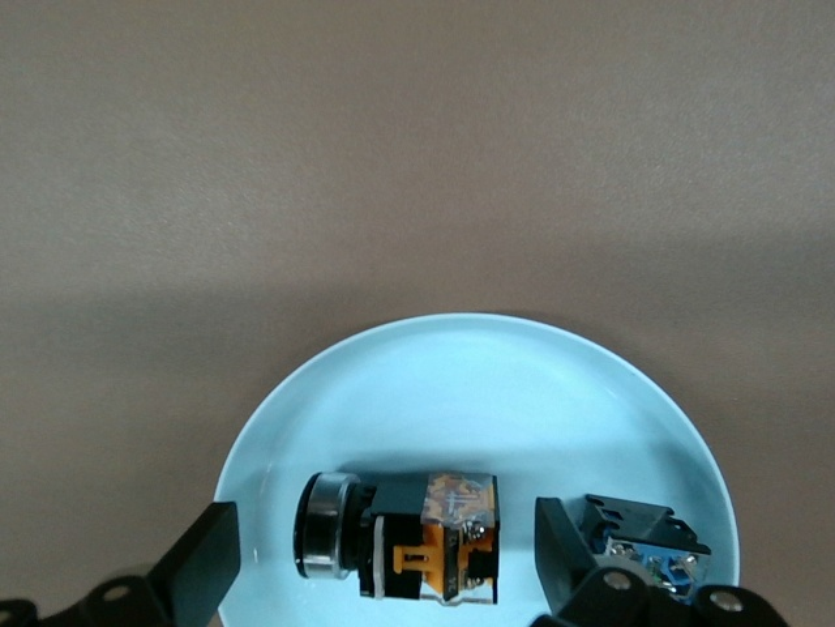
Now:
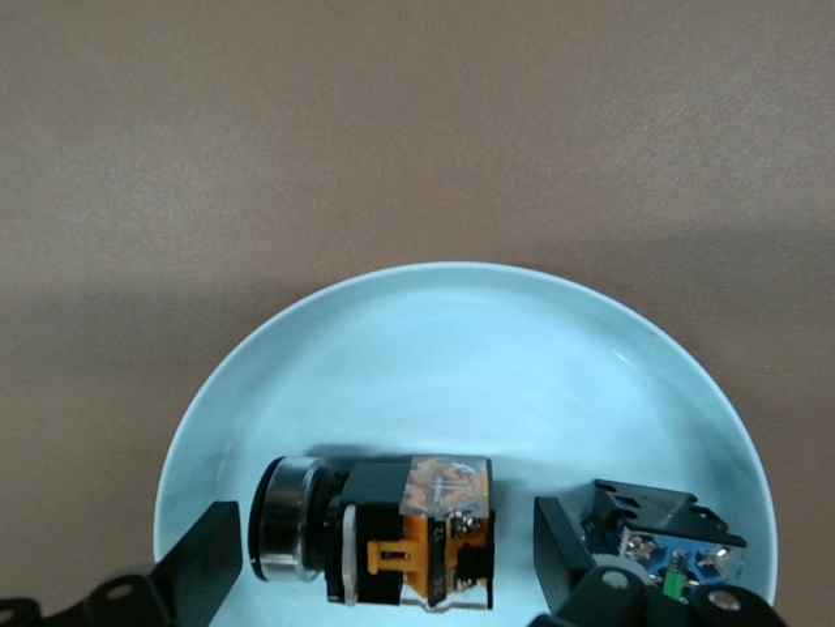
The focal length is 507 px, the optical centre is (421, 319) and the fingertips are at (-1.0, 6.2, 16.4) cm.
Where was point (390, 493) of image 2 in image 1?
[412, 506]
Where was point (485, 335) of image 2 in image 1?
[493, 370]
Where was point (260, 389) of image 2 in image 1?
[299, 415]
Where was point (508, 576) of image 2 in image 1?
[510, 577]
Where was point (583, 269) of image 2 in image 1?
[577, 315]
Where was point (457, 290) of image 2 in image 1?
[469, 333]
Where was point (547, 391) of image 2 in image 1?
[545, 418]
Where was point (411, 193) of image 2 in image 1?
[429, 249]
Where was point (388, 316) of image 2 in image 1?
[409, 354]
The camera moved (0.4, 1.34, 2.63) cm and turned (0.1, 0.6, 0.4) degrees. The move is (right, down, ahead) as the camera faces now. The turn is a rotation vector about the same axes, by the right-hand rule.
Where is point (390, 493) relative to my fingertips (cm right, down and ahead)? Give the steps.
Match in image 1: (412, 506)
Lens distortion: small
Without the rotation = (412, 506) rotated by (-0.1, -0.6, -0.4) degrees = (408, 507)
Parallax in x = 408 - 390 = 18 px
Pixels from centre = 408 - 421 = -13 px
Depth = (focal length * move right - pixels from centre * move ahead) / parallax = (507 * 0.4 - (-13) * 2.63) / 18 = (202.8 - (-34.19)) / 18 = 236.99 / 18 = 13.2 cm
Right of the camera = (x - centre x) * depth / focal length = (390 - 421) * 13.2 / 507 = -0.8 cm
Down from the camera = (y - centre y) * depth / focal length = (493 - 319) * 13.2 / 507 = 4.5 cm
Offset = (right, down, depth) - fingertips = (-0.8, 4.5, 13.2) - (-1.0, 6.2, 16.4) = (0.2, -1.7, -3.2) cm
Is that point where the fingertips would close? no
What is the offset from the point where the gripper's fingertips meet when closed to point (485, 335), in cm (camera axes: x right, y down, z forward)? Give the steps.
Match in image 1: (493, 370)
Lens distortion: small
Without the rotation = (493, 370) rotated by (-0.1, -0.6, -0.4) degrees = (488, 370)
Parallax in y = 370 - 335 = 35 px
Pixels from centre = 370 - 319 = 51 px
Depth = (focal length * move down - pixels from centre * move ahead) / parallax = (507 * 1.34 - 51 * 2.63) / 35 = (679.38 - 134.13) / 35 = 545.25 / 35 = 15.6 cm
Right of the camera = (x - centre x) * depth / focal length = (485 - 421) * 15.6 / 507 = 2.0 cm
Down from the camera = (y - centre y) * depth / focal length = (335 - 319) * 15.6 / 507 = 0.5 cm
Offset = (right, down, depth) - fingertips = (2.0, 0.5, 15.6) - (-1.0, 6.2, 16.4) = (3.0, -5.7, -0.8) cm
Is that point where the fingertips would close? no
